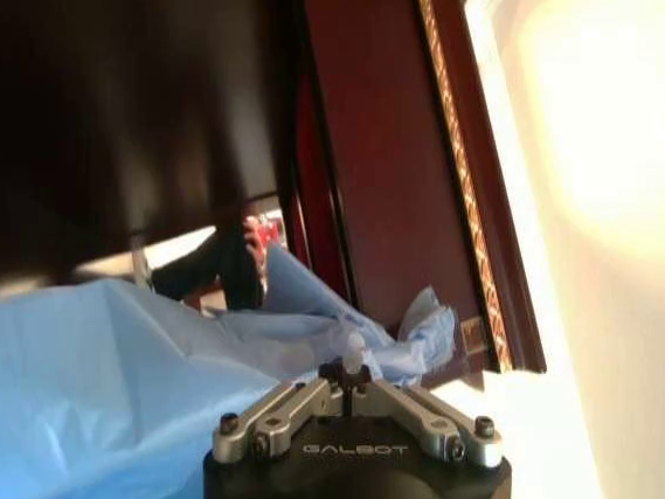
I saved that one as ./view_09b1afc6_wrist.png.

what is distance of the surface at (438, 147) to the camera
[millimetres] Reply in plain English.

The depth is 417 millimeters.

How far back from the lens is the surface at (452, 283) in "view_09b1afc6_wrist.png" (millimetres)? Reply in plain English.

It's about 400 millimeters away.

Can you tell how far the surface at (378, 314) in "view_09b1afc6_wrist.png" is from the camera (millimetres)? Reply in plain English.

Somewhere near 385 millimeters.

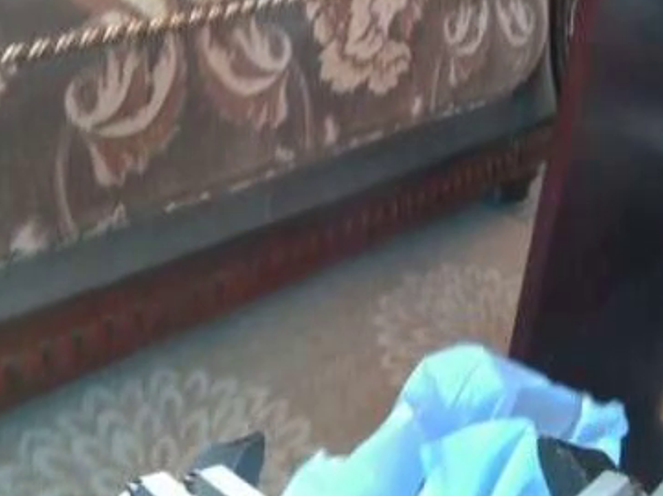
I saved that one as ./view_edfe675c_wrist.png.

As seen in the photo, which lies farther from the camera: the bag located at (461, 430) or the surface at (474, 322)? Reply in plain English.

The surface at (474, 322), I'd say.

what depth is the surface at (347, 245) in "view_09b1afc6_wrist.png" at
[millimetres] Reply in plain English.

It's 392 millimeters away.

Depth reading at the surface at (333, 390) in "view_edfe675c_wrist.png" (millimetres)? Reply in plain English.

Estimated at 941 millimeters.

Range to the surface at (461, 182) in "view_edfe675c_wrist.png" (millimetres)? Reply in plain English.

It's about 1252 millimeters away.

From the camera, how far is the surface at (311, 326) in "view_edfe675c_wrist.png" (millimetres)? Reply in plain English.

1054 millimeters.

